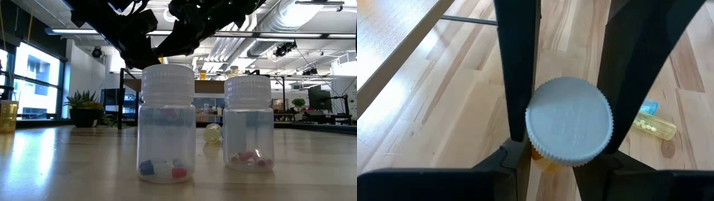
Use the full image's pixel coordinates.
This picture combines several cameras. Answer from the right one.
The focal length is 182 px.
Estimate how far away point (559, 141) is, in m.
0.062
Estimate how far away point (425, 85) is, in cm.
29.3
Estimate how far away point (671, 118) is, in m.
0.250
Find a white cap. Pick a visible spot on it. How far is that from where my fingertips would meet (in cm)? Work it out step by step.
Where the fingertips would meet: pixel (553, 133), depth ≈ 11.0 cm
White cap: pixel (569, 123), depth ≈ 6.4 cm
Ahead = object depth - fingertip depth = 6.4 - 11.0 = -4.6 cm
Right of the fingertips ≈ 0.1 cm
Down from the fingertips ≈ -1.2 cm
Total distance = sqrt(ahead^2 + right^2 + down^2) = sqrt((-4.6)^2 + 0.1^2 + (-1.2)^2) = 4.8 cm
